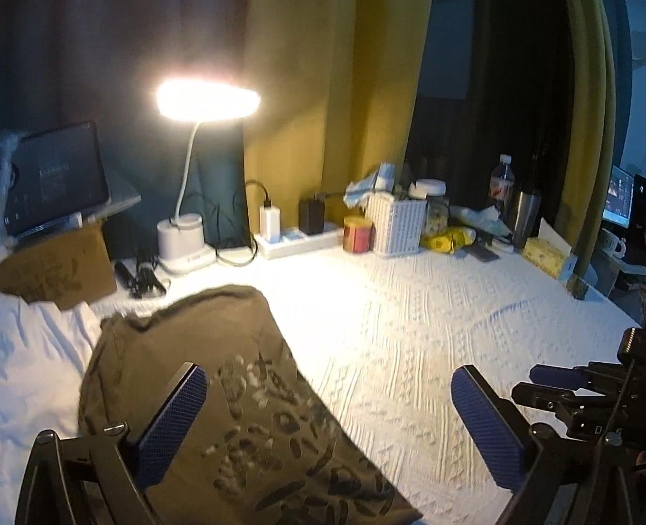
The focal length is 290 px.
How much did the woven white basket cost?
Can't tell from the photo.
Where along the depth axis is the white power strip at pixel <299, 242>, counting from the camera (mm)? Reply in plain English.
The range from the camera to the white power strip at pixel <299, 242> is 533 mm.
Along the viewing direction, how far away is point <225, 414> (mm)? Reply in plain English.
The camera sees point <225, 414> at a depth of 222 mm.
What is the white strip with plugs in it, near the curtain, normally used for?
It is used to power several electrical devices from one outlet.
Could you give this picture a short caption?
Dark garment on a lamplit white bed
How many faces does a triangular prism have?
Five faces
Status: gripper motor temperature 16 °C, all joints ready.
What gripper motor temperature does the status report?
16 °C
